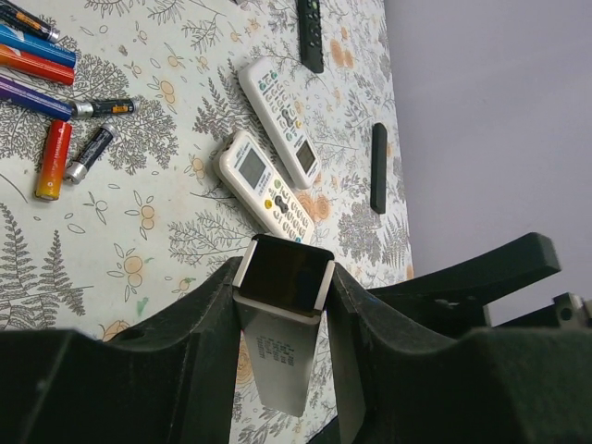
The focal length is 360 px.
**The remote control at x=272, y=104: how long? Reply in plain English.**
Roughly 0.128 metres.

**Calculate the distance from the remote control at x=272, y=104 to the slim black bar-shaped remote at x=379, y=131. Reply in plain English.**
I get 0.316 metres.

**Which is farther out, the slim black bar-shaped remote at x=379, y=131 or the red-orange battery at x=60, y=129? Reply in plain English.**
The slim black bar-shaped remote sits farther back.

